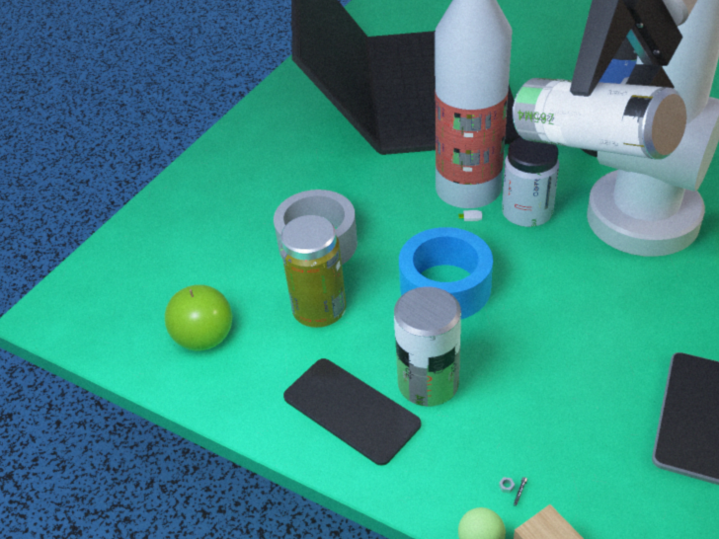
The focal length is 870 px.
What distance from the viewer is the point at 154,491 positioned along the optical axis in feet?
6.233

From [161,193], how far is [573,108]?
0.681m

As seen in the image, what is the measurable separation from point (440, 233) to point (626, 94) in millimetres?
410

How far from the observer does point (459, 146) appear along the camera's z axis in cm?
106.7

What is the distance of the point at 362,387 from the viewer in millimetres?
930

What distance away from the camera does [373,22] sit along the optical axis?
1487 millimetres

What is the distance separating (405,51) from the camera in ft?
4.558

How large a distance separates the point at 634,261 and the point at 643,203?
7.0 centimetres

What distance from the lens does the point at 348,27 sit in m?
1.360

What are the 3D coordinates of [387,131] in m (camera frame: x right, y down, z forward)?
(0.040, -0.197, 1.242)

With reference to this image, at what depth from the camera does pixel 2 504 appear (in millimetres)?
1901

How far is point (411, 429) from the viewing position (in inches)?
34.94

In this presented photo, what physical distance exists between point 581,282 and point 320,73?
17.13 inches

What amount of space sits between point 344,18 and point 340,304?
22.56 inches

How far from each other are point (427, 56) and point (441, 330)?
2.205ft

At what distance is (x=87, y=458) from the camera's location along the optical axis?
1.971m

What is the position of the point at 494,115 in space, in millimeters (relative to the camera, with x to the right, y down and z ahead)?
(162, -184, 1039)

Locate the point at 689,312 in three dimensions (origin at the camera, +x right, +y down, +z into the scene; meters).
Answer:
(0.376, 0.049, 0.984)
